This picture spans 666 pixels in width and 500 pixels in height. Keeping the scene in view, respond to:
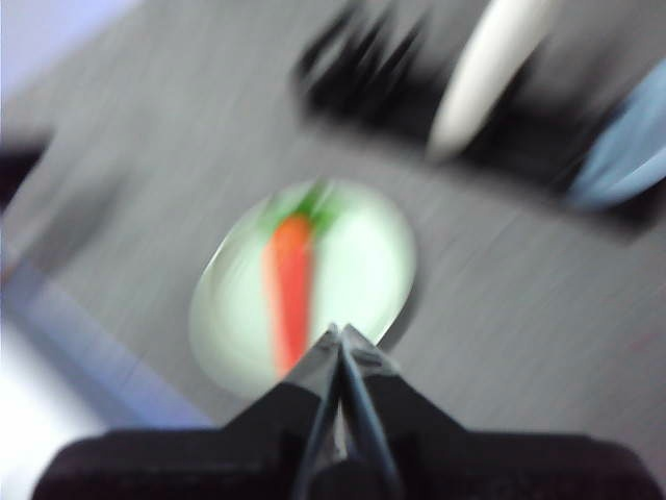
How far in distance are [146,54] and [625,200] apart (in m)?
0.713

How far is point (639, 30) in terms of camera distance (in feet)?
1.956

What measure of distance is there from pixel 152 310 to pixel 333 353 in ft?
1.352

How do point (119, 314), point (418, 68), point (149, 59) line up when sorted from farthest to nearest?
point (149, 59)
point (418, 68)
point (119, 314)

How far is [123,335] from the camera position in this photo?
18.28 inches

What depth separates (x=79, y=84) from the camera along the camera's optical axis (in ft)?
2.439

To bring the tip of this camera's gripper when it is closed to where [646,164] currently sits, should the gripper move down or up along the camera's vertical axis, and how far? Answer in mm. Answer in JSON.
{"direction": "up", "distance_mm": 86}

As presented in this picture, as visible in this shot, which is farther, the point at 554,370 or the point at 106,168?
the point at 106,168

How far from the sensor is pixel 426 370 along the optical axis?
0.398 m

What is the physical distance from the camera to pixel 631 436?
345 mm

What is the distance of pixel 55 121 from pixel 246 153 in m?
0.328

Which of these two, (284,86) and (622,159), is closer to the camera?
(622,159)

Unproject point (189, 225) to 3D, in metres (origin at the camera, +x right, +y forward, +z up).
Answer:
(-0.173, 0.537, 0.026)

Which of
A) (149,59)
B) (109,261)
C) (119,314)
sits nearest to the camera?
(119,314)

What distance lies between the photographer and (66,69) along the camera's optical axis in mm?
775

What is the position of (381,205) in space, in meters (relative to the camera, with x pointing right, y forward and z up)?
(0.044, 0.509, 0.047)

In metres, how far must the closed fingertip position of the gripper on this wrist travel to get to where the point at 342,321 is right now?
0.302

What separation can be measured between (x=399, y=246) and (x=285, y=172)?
176mm

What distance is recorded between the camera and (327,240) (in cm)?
49.0

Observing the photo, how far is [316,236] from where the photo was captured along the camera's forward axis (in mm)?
494

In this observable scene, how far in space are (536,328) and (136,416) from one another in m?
0.356

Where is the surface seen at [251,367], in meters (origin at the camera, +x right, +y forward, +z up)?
(-0.081, 0.424, -0.107)

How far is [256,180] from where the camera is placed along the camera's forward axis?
561 mm

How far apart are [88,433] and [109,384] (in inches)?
1.74

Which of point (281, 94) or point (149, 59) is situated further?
point (149, 59)

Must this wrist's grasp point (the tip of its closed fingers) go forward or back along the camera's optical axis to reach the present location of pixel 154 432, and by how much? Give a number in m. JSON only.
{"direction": "back", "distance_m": 0.076}

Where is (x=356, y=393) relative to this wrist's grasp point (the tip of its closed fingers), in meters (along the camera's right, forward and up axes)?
(0.003, -0.036, -0.004)
